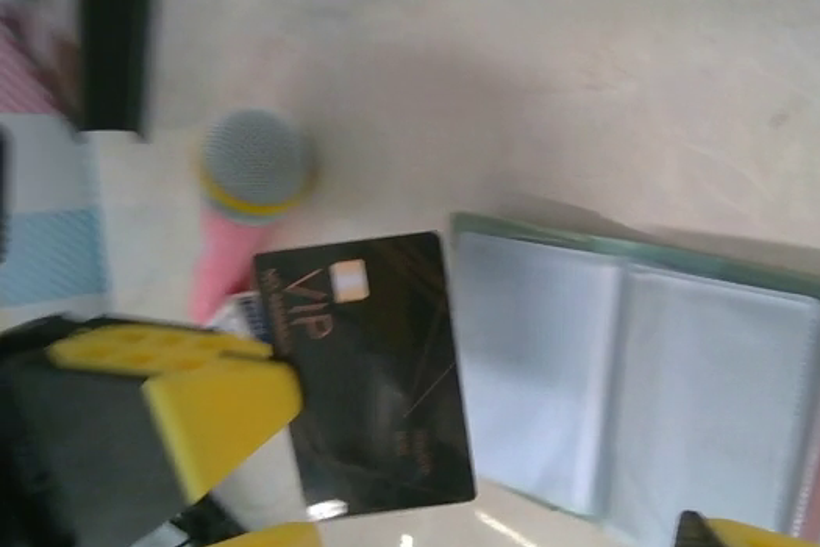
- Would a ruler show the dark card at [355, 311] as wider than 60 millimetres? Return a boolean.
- false
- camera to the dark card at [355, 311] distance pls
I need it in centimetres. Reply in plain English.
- From where the picture was taken, the dark card at [355, 311] is about 17.6 centimetres away.
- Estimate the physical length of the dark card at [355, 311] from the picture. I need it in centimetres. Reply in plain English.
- The real-world length of the dark card at [355, 311] comes to approximately 8.1 centimetres.
